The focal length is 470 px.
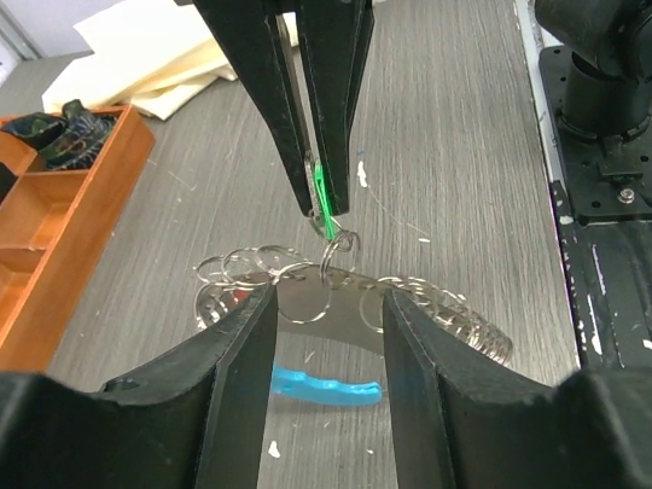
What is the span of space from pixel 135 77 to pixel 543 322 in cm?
47.4

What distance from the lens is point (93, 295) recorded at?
42.0cm

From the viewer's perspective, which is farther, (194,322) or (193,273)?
(193,273)

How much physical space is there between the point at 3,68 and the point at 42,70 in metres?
0.095

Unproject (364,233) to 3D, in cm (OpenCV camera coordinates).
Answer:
(3.1, -0.9, 38.5)

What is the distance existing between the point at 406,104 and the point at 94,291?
0.336 meters

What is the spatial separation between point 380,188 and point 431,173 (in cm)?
4.5

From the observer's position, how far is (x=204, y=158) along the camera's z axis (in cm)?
48.5

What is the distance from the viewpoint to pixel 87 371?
377 mm

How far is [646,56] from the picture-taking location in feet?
0.914

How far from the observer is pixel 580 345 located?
0.295 metres

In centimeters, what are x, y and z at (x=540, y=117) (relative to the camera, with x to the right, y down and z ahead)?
(18.6, -11.0, 40.5)

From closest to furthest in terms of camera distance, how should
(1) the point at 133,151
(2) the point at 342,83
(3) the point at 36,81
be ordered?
(2) the point at 342,83, (1) the point at 133,151, (3) the point at 36,81

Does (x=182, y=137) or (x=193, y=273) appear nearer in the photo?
(x=193, y=273)

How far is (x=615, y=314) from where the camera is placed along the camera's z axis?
0.299 meters

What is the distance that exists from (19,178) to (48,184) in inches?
1.01

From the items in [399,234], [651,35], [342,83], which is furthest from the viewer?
[399,234]

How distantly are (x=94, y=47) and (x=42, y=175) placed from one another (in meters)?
0.194

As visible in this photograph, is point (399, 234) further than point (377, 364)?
Yes

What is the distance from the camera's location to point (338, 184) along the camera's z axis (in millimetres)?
161

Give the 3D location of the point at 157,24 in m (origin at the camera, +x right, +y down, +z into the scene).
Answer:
(-0.191, -0.249, 0.535)

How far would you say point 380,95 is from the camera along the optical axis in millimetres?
473

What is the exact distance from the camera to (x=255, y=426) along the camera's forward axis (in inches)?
4.38
